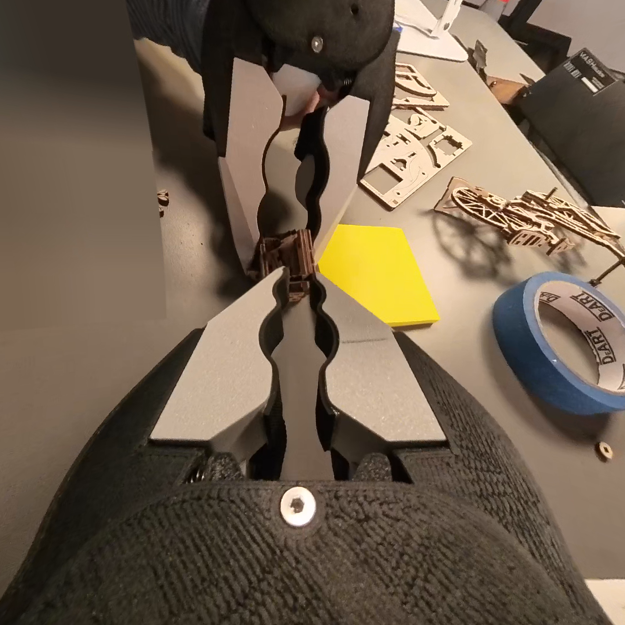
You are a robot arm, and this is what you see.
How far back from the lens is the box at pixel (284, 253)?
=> 16.7 centimetres.
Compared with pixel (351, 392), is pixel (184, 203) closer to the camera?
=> No.
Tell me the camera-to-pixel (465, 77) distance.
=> 40.9 centimetres.
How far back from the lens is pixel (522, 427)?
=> 18.9 centimetres.
